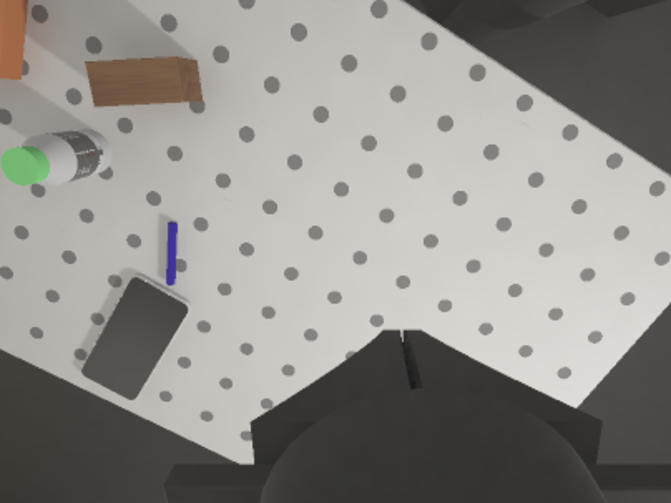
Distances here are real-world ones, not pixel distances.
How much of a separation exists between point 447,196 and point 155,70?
0.285 metres

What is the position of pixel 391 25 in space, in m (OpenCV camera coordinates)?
(0.050, -0.202, 0.394)

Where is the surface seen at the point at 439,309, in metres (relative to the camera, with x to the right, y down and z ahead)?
(0.111, 0.062, 0.485)

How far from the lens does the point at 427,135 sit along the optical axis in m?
0.424

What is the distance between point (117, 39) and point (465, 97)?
0.325m

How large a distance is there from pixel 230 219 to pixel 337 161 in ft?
0.413

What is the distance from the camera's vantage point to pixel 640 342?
4.131 feet

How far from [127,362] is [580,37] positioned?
1.123m

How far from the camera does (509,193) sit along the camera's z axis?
0.437 metres

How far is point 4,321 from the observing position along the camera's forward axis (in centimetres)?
52.4

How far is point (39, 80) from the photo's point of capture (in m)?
0.432

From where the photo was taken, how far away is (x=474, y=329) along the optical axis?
1.607ft

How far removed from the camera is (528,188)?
17.09 inches

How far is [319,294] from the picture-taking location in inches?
19.21

